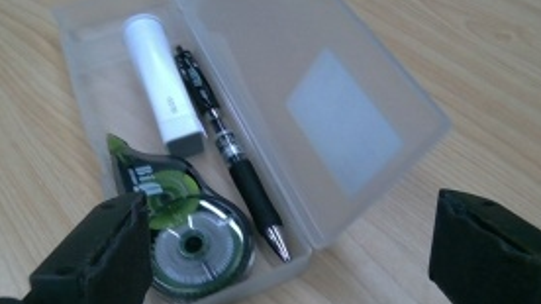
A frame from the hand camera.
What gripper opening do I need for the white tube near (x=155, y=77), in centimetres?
2.0

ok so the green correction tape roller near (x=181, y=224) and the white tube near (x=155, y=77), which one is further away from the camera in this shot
white tube

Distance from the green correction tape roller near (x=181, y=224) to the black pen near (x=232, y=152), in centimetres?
4.7

